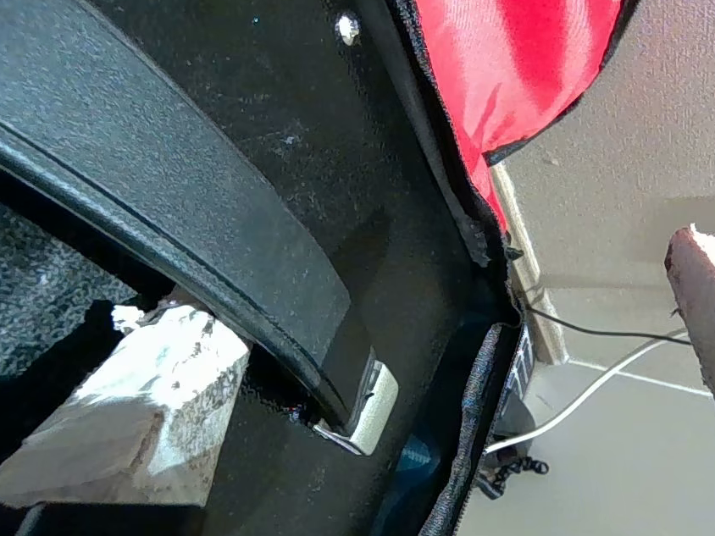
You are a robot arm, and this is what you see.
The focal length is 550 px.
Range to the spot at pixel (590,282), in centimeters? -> 56.7 cm
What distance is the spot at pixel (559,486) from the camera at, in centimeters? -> 66.3 cm
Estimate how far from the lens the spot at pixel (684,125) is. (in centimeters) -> 34.6 cm
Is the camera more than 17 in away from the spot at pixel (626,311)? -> yes
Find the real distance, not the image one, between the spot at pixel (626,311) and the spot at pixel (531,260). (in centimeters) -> 12.2 cm
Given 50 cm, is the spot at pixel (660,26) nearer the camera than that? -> yes
